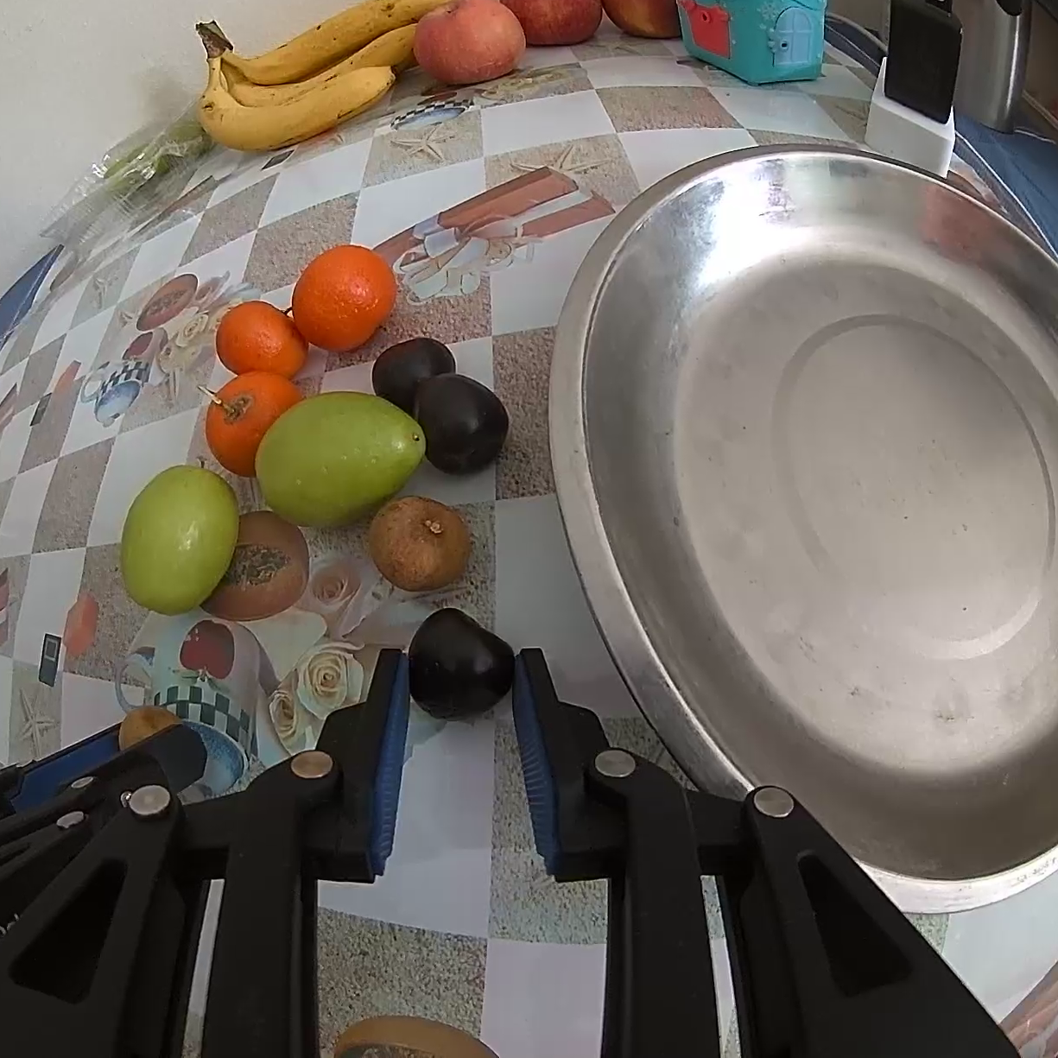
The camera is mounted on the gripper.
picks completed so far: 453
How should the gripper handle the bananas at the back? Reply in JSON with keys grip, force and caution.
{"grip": "around the middle of the bunch or near the stem", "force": "light", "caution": "skin bruises easily, don't squeeze or drop"}
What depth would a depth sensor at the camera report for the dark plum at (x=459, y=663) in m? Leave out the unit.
0.119
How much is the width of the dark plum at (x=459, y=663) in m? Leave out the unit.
0.026
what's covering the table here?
A checkered, printed tablecloth
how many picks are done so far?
453 picks
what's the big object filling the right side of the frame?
It's an empty, shiny metal basin or tray with a wide rim.
